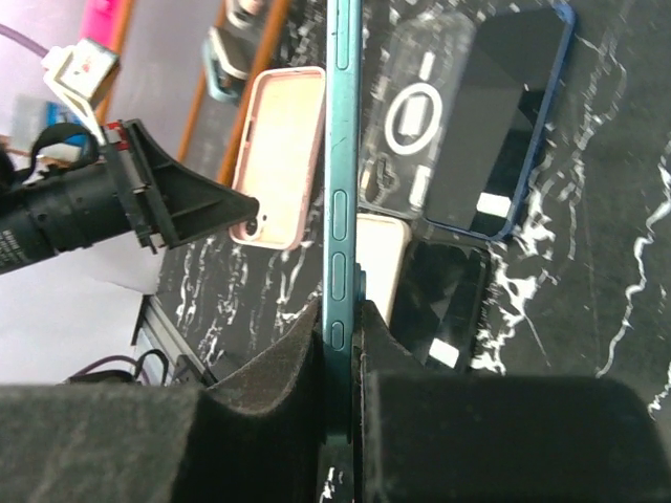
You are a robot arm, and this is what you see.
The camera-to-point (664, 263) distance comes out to 21 cm.
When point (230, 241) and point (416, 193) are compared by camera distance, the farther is point (230, 241).
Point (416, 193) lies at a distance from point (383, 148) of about 6 cm.
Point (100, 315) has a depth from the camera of 76 cm.
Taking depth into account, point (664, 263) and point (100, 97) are 38 cm apart.
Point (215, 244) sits 61 cm from the camera.
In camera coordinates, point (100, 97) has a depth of 35 cm.
